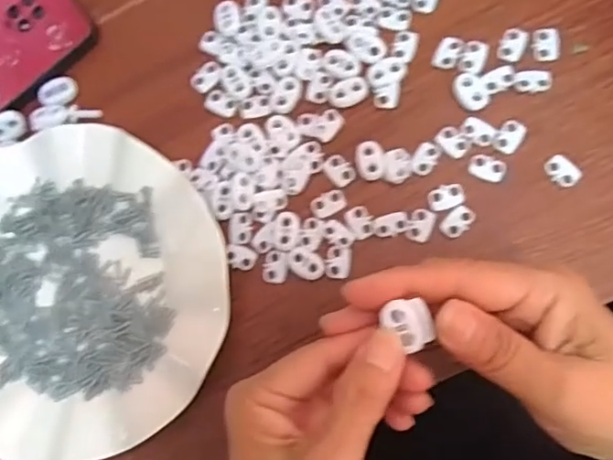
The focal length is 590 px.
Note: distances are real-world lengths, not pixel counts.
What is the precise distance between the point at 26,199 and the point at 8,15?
0.117 m

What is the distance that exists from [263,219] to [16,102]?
0.170 meters

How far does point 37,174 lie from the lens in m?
0.353

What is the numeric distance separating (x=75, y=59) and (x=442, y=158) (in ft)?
0.766

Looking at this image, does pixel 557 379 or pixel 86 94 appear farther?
pixel 86 94

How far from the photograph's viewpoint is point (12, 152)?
0.350 m

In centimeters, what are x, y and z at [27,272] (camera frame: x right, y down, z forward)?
(-16.7, 2.7, 34.9)

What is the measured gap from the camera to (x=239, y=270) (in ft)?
1.127

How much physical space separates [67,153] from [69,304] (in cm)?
8.8

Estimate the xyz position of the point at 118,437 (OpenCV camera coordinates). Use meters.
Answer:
(-0.104, 0.115, 0.313)

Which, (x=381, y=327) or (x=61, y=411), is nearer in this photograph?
(x=381, y=327)

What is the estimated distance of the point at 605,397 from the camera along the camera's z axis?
0.730ft

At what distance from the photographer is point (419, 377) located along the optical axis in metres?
0.241

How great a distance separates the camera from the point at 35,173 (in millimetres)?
353

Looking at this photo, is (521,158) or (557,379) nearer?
(557,379)

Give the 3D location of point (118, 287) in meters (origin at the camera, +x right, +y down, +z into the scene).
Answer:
(-0.112, 0.035, 0.346)

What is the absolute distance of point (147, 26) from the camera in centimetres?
38.4

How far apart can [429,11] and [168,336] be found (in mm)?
246

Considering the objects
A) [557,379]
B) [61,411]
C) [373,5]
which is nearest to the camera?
[557,379]

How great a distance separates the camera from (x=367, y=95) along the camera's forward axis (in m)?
0.357

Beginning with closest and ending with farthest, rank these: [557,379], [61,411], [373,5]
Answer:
[557,379] → [61,411] → [373,5]

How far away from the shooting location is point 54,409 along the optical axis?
0.326 m
